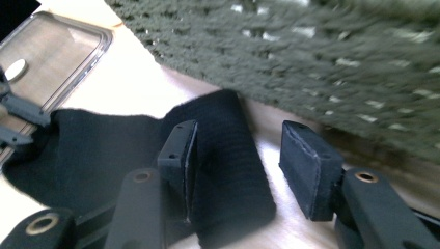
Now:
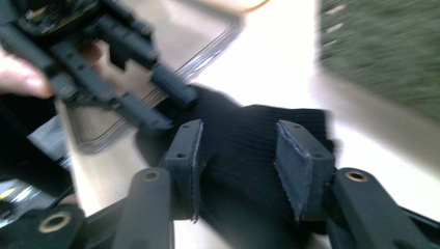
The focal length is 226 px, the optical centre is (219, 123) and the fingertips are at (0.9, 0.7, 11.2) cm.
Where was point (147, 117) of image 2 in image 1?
[6, 136]
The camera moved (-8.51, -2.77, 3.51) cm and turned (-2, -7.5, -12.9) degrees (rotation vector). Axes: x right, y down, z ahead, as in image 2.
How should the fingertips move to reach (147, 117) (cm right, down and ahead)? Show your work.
In image 1: (6, 136)
Lens distortion: small
With the camera's turn undone = (6, 136) rotated by (2, 7.5, 12.9) degrees = (58, 87)
Parallax in x = 58 - 147 = -89 px
Pixels from centre = 58 - 219 = -161 px
Depth = (focal length · move right - pixels from centre · move ahead) / parallax = (226 · (-8.51) - (-161) · 3.51) / (-89) = (-1923.26 - (-565.11)) / (-89) = -1358.15 / (-89) = 15.3 cm
Right of the camera = (x - centre x) · depth / focal length = (147 - 219) · 15.3 / 226 = -4.9 cm
Down from the camera = (y - centre y) · depth / focal length = (117 - 123) · 15.3 / 226 = -0.4 cm
From the fingertips = (right, down, depth) - fingertips = (-4.9, -0.4, 15.3) - (0.9, 0.7, 11.2) = (-5.8, -1.1, 4.1) cm
Between the fingers? no
